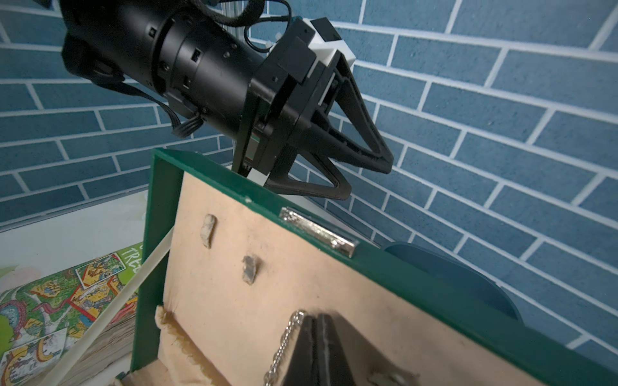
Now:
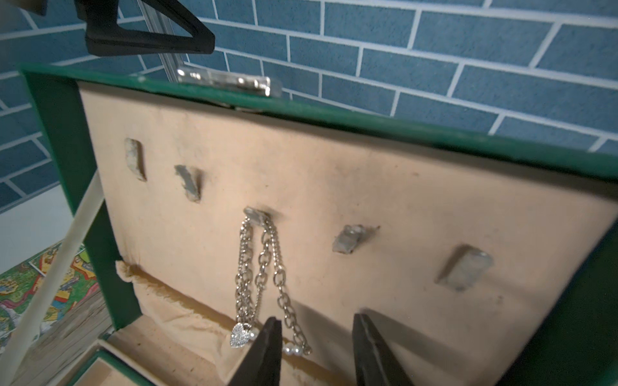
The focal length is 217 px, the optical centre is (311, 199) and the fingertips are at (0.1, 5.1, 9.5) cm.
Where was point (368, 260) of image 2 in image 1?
out of view
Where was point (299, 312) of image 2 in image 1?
out of view
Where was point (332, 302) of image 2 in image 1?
out of view
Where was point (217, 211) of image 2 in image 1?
[265, 299]
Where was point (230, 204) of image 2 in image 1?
[280, 298]
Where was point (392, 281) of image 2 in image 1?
out of view
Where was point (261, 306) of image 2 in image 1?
out of view
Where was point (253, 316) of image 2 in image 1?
out of view
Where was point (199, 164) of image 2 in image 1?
[262, 255]
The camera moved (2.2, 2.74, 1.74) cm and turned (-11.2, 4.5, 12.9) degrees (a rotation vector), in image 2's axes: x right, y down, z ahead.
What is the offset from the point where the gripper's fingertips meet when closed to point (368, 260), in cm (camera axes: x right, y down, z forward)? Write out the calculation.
Same point in image 1: out of view, so can't triangulate
Estimated depth: about 8.5 cm
Right of the camera: about 2.2 cm
Down from the camera: about 2.2 cm
Offset = (right, down, depth) - fingertips = (2.2, 2.2, 8.5) - (0.1, 5.1, 9.5) = (2.1, -2.9, -1.0) cm
Is that point where the fingertips would close? no
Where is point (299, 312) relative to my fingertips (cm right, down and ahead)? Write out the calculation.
Same point in image 1: out of view, so can't triangulate
Estimated depth: about 10.8 cm
Right of the camera: about -0.6 cm
Down from the camera: about 5.2 cm
Offset = (right, down, depth) - fingertips = (-0.6, 5.2, 10.8) - (0.1, 5.1, 9.5) = (-0.7, 0.1, 1.3) cm
Is that point where the fingertips would close? maybe
